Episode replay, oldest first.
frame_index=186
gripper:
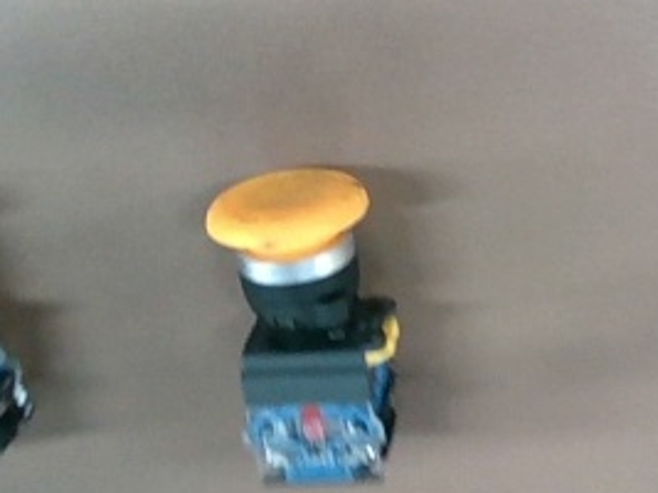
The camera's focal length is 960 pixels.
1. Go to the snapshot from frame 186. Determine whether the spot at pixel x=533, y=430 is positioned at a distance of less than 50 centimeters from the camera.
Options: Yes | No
Yes
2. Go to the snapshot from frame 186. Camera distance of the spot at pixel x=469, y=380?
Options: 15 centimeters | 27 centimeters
27 centimeters
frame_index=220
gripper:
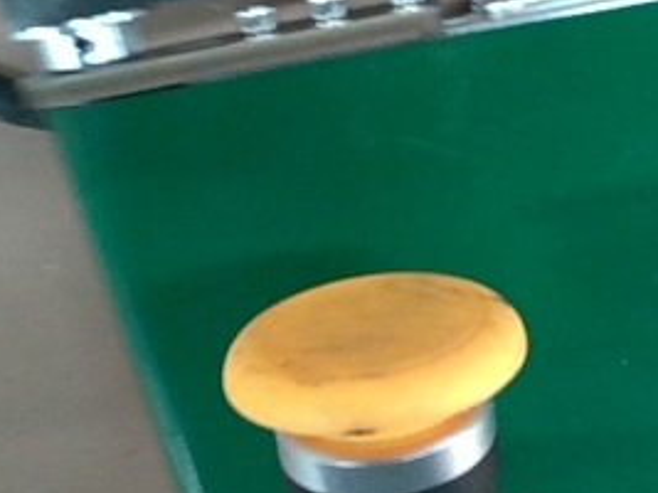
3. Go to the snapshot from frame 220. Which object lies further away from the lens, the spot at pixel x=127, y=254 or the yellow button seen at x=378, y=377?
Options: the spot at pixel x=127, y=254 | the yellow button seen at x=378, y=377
the spot at pixel x=127, y=254
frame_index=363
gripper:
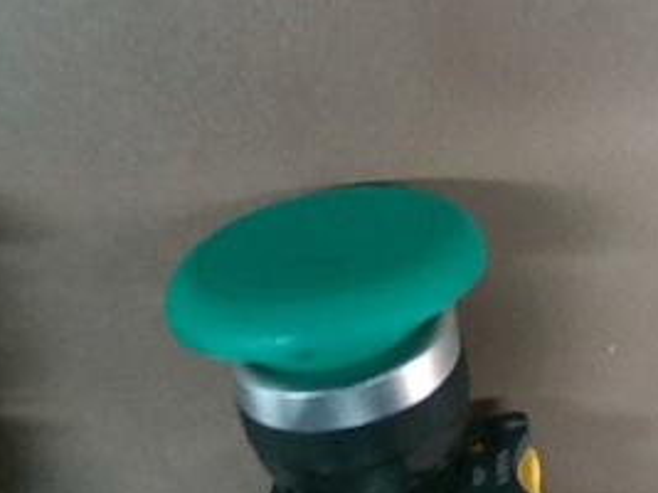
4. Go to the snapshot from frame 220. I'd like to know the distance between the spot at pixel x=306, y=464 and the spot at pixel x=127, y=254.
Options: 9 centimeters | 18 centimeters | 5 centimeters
9 centimeters
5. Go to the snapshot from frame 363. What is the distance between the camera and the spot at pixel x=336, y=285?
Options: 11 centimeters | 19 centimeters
11 centimeters
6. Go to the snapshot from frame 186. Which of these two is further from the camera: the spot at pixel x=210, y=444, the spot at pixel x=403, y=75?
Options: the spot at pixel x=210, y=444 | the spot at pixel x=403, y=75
the spot at pixel x=210, y=444
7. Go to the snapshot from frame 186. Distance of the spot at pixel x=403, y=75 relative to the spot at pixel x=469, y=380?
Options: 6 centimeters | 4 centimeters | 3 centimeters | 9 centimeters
9 centimeters
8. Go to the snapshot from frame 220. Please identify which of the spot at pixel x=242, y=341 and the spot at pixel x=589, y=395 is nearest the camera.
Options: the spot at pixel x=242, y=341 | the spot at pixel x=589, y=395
the spot at pixel x=242, y=341
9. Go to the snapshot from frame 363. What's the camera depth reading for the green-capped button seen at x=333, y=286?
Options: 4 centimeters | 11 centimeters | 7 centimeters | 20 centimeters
11 centimeters
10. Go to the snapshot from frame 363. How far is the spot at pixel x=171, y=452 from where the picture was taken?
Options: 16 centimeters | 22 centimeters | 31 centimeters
16 centimeters
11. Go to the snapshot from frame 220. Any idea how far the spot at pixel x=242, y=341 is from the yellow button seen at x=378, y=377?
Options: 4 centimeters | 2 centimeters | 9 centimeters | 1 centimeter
2 centimeters
